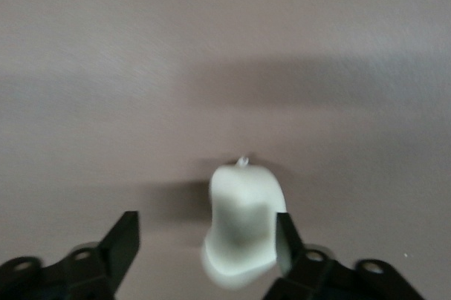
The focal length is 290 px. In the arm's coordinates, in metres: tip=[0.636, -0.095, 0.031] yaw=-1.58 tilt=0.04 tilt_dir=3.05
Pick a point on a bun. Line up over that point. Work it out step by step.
Bun: at (244, 221)
Spot straight below the gripper: (208, 220)
Gap right in the image ~ 0.022 m
Gap up in the image ~ 0.006 m
Image right, in the arm's axes = (cos(yaw), sin(yaw)) = (cos(-1.58), sin(-1.58)) = (-0.009, -1.000)
Image up, in the arm's axes = (-sin(yaw), cos(yaw)) = (1.000, -0.009)
Move = gap right * image right + gap up * image up = 0.022 * (-0.009, -1.000) + 0.006 * (1.000, -0.009) = (0.006, -0.022) m
Target = tip + move = (0.636, -0.095) + (0.006, -0.022) = (0.642, -0.117) m
Length of the move = sqrt(0.006**2 + (-0.022)**2) = 0.023 m
Lined up to begin with (within 0.02 m)? 0.023 >= 0.02, so no
